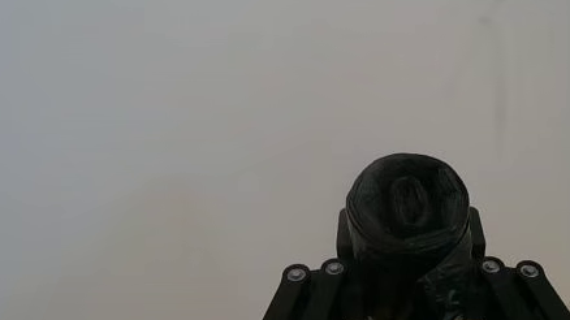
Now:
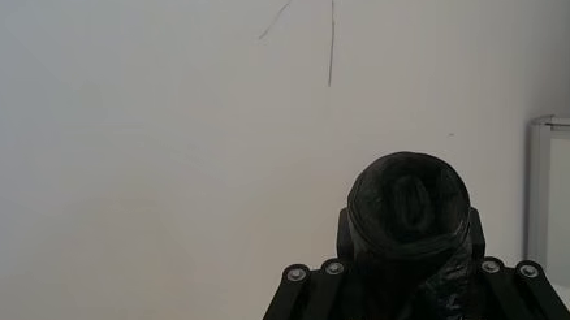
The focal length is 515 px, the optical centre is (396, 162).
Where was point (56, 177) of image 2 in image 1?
[305, 221]
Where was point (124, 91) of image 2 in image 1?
[346, 151]
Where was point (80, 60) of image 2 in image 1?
[317, 131]
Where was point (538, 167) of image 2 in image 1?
out of view
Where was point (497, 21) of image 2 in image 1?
out of view
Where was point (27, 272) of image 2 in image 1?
hidden
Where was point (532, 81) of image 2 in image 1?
out of view
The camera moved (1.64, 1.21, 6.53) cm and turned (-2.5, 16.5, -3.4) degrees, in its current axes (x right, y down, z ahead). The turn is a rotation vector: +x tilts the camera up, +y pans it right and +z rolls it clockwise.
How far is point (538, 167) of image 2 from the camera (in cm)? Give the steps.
In image 1: out of view, so can't triangulate
Estimated depth ≈ 86.5 cm
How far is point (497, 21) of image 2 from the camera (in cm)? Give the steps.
In image 1: out of view, so can't triangulate
Estimated depth ≈ 71.7 cm
